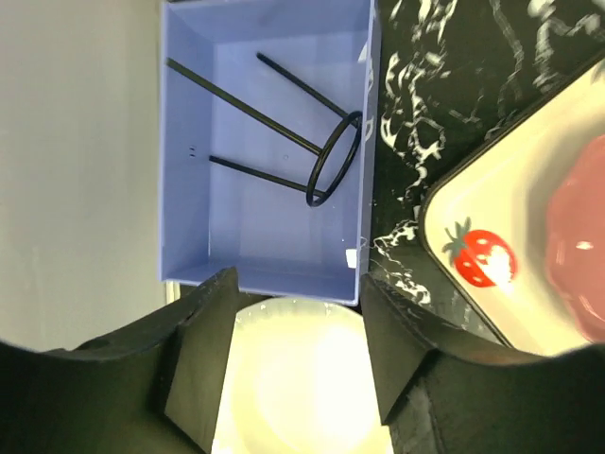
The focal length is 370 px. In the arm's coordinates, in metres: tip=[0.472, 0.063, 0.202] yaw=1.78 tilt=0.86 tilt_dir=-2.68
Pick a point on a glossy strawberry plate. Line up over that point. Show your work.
Glossy strawberry plate: at (513, 222)
Spot straight below the gripper: (358, 244)
Gap right in the picture ≈ 0.124 m
Gap up in the picture ≈ 0.023 m
Picture right, in the arm's axes = (cos(yaw), sin(yaw)) = (cos(1.78), sin(1.78)) = (-0.208, 0.978)
Picture up, in the arm's axes = (-sin(yaw), cos(yaw)) = (-0.978, -0.208)
Move = gap right × picture right + gap up × picture up = 0.124 × (-0.208, 0.978) + 0.023 × (-0.978, -0.208) = (-0.048, 0.116) m
Goal = tip + move = (0.472, 0.063) + (-0.048, 0.116) = (0.424, 0.179) m
Distance to move = √((-0.048)² + 0.116²) = 0.126 m
Lined up already (within 0.02 m)? 0.126 ≥ 0.02, so no
